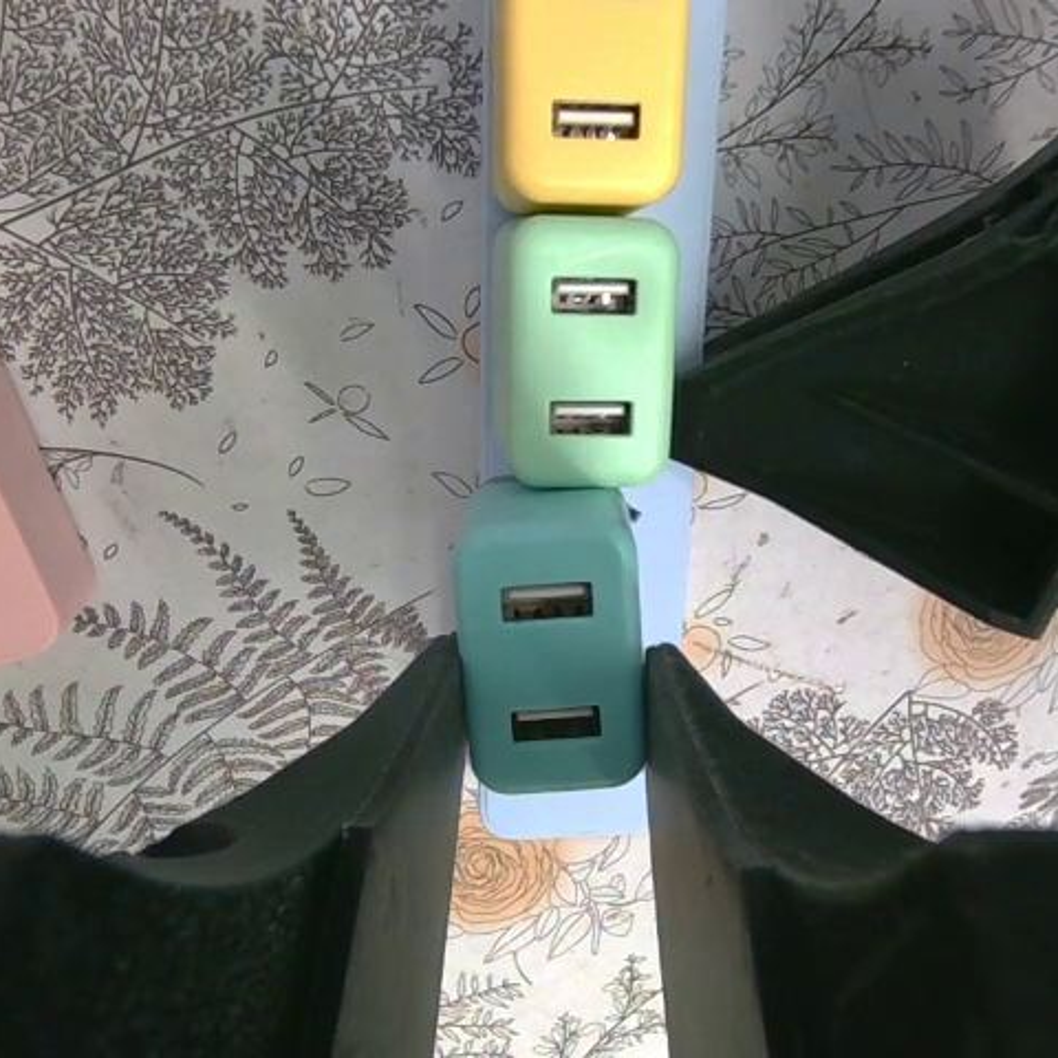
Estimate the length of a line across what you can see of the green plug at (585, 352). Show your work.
Real span ≈ 2.6 cm
Opposite edges: (495, 349), (673, 355)
Apparent span = √((673 - 495)² + (355 - 349)²) = 178 px
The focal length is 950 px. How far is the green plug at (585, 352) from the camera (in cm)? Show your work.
Distance from the camera = focal length · real span / apparent span = 950 · 2.6 / 178 = 13.9 cm
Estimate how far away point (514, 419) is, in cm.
14.2
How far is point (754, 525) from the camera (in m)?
0.230
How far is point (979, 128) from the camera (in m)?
0.209
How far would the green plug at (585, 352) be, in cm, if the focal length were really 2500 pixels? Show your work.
Distance from the camera = focal length · real span / apparent span = 2500 · 2.6 / 178 = 36.5 cm
